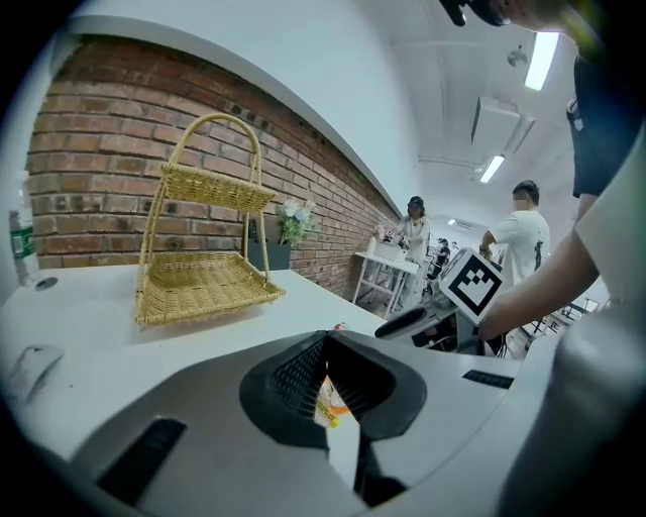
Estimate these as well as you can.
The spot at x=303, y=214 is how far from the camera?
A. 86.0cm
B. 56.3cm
B
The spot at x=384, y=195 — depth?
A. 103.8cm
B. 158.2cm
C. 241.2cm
B
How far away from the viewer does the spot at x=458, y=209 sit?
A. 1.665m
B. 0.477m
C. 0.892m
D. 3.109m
D
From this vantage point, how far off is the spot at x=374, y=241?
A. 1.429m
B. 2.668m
A
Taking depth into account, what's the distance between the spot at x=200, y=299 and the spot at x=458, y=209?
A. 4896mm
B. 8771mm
A
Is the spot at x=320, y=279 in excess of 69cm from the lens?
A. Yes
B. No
A
